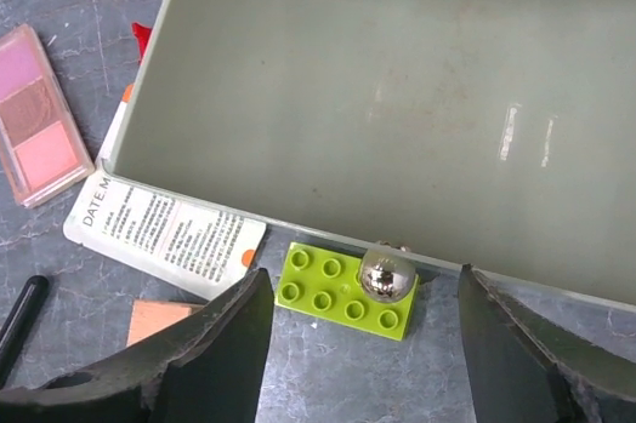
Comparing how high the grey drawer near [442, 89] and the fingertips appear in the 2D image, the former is higher.
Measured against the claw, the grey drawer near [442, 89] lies right.
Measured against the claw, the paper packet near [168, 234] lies left.
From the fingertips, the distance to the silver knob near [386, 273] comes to 56 mm.
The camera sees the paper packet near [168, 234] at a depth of 279 mm.
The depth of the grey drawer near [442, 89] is 256 mm.
